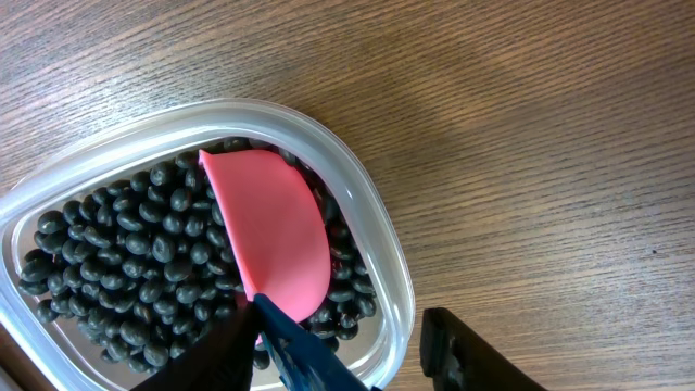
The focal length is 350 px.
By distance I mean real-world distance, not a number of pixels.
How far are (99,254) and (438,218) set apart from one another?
0.15 m

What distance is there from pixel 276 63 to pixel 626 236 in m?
0.18

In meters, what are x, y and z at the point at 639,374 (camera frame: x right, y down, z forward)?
(0.160, 0.097, 0.189)

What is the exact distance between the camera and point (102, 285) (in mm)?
137

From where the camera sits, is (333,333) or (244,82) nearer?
(333,333)

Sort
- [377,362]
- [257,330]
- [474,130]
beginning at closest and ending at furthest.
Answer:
1. [257,330]
2. [377,362]
3. [474,130]

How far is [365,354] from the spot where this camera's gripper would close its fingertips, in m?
0.04

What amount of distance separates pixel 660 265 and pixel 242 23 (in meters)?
0.23

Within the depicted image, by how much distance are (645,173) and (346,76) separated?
138 millimetres

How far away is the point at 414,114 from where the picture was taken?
0.16m

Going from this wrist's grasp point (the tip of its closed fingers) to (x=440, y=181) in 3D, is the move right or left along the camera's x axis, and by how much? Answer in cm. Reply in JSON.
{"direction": "right", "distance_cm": 4.6}

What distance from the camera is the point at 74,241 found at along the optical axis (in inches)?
5.36

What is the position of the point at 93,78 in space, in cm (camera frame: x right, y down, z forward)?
(-12.7, -5.9, 17.7)

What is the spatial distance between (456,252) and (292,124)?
0.12 m

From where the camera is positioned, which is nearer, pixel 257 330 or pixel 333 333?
pixel 257 330

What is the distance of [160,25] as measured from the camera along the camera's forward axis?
163mm

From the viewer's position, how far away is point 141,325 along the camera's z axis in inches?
5.62

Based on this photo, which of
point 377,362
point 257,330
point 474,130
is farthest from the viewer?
point 474,130

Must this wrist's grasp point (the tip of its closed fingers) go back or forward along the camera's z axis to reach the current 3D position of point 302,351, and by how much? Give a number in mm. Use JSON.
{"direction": "back", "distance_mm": 24}

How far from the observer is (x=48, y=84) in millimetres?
182

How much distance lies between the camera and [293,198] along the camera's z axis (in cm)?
12.5

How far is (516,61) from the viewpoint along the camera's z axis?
14.6cm

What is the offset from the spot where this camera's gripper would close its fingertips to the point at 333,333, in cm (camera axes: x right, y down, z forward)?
(-0.4, 2.1, 4.7)

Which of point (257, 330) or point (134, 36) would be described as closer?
point (257, 330)

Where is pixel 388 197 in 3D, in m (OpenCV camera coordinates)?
(0.022, 0.001, 0.175)

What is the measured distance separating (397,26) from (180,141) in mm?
100

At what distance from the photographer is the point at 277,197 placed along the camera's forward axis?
4.77 inches
